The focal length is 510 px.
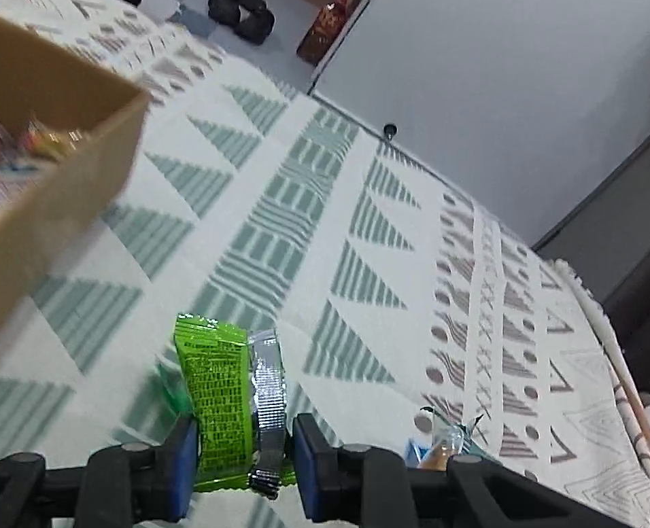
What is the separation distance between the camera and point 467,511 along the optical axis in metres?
0.08

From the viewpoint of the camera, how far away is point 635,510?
14.63 inches

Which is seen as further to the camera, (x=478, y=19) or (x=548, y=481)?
(x=478, y=19)

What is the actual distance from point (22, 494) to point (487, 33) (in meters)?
1.52

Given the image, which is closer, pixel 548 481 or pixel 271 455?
pixel 271 455

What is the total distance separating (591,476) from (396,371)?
24.5 cm

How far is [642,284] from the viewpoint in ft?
2.03

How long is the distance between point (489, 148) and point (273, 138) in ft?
3.96

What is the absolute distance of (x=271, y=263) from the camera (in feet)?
1.23

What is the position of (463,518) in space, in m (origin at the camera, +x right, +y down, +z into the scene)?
(0.026, 0.045, 0.080)

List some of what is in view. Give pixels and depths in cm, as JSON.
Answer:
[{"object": "green snack packet", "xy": [228, 395], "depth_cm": 13.4}, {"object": "patterned cloth", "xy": [320, 232], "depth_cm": 43.1}]

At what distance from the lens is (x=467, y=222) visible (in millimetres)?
586

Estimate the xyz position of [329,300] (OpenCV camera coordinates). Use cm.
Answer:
(0.3, 2.8, 38.1)

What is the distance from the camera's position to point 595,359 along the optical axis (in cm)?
52.6

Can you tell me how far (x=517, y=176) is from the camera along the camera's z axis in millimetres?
1557

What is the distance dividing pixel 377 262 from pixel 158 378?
238 mm

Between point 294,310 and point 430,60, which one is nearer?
point 294,310

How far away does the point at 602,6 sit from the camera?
114.9cm
